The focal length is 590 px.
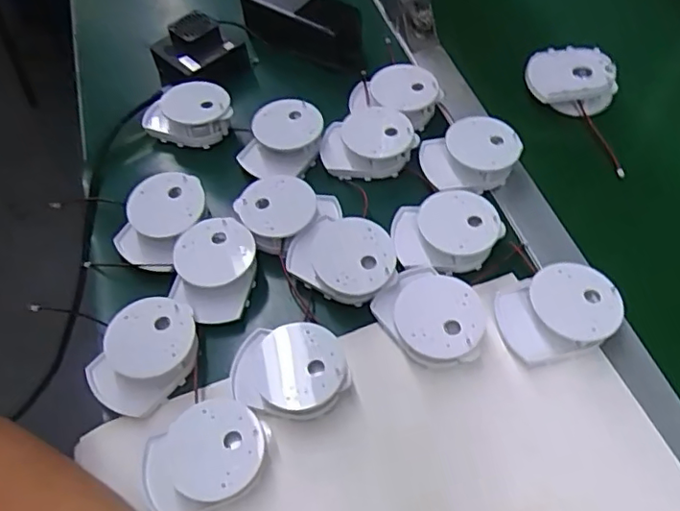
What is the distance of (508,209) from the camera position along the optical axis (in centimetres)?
52.0

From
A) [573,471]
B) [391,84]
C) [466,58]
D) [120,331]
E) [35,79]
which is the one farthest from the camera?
[35,79]

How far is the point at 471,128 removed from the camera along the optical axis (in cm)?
52.3

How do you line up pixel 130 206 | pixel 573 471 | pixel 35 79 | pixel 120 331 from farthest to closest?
1. pixel 35 79
2. pixel 130 206
3. pixel 120 331
4. pixel 573 471

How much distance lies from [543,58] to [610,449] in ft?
1.242

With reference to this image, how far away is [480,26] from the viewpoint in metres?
0.903

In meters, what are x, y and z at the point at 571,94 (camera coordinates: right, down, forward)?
(0.219, -0.152, 0.556)

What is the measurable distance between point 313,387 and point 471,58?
0.710 metres

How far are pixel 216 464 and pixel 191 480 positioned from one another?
18 millimetres

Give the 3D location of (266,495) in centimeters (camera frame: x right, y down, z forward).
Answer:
(-4.9, 16.0, 39.1)

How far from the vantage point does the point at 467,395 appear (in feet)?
1.380

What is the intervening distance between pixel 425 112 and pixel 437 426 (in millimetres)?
296

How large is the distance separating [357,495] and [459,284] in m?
0.162

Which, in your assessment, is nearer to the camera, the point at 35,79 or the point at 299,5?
the point at 299,5

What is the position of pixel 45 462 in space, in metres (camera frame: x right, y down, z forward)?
(-0.183, 0.129, 0.365)

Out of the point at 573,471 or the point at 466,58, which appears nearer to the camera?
the point at 573,471

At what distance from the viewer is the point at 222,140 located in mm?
565

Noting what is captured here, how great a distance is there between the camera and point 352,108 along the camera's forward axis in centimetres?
56.9

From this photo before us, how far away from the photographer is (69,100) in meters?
1.570

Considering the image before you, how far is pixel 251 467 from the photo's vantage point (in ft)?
1.208

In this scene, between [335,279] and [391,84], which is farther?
[391,84]

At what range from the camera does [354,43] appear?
63.7 cm

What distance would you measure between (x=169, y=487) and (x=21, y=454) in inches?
3.65
